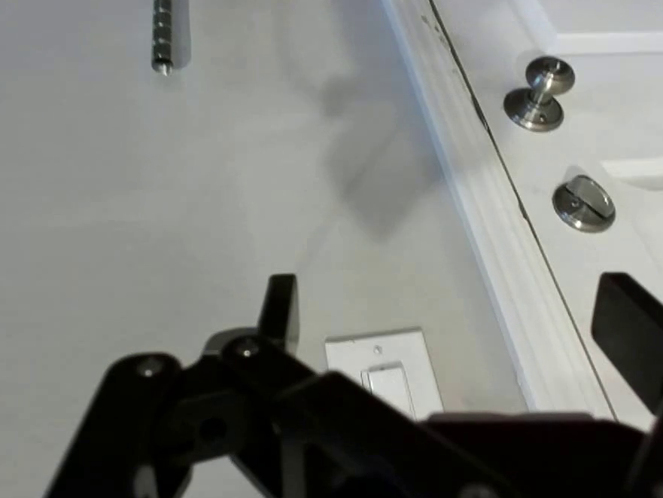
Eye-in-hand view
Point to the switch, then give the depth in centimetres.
(387, 380), 40.9 cm
